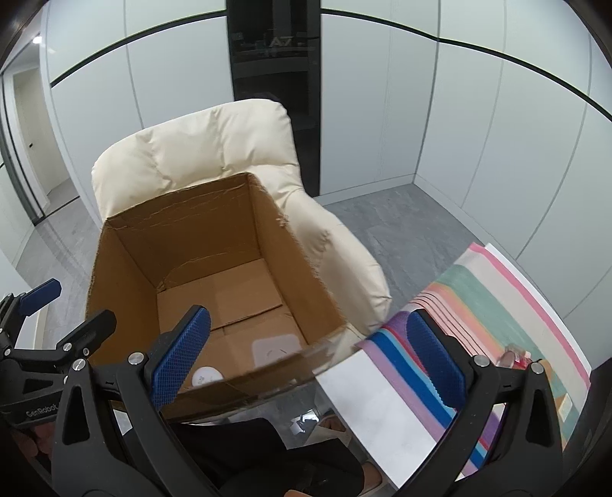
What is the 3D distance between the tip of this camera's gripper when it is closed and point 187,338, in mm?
69

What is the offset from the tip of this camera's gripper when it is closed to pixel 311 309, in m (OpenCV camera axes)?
(0.005, 0.046, 0.147)

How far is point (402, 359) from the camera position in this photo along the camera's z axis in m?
0.311

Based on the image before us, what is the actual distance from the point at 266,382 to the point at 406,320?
0.857ft

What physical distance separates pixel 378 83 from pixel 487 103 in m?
0.573

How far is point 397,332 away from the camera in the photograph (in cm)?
34.4

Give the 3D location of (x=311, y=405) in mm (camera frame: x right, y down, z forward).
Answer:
(14, 521, 613)

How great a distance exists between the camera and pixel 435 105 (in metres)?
1.068

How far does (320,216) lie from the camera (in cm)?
44.4

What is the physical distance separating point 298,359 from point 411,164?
151.0 centimetres

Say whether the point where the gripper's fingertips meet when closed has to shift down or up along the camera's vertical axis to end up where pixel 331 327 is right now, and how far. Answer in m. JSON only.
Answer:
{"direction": "down", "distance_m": 0.053}

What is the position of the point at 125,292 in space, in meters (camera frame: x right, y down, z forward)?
(-0.291, 0.083, 0.289)

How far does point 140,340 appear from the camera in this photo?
0.279 meters

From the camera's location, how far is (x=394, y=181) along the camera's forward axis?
1422 mm

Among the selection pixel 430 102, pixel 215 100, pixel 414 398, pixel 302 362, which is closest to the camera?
pixel 302 362

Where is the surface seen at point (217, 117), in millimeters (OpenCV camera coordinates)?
(-209, -288, 468)

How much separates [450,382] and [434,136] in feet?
4.917

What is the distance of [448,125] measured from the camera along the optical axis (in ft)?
3.448

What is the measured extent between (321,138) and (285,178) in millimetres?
615

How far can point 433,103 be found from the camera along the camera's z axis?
1.071m

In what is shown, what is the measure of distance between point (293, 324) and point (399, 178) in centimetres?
132.1

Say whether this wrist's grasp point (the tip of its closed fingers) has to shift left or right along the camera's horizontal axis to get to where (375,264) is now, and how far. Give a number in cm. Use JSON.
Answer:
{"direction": "right", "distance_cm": 10.6}

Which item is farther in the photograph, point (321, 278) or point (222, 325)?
point (321, 278)

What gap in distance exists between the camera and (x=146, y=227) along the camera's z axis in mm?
339

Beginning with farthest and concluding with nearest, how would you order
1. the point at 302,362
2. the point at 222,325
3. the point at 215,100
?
1. the point at 215,100
2. the point at 222,325
3. the point at 302,362

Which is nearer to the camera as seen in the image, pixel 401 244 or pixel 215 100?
pixel 215 100
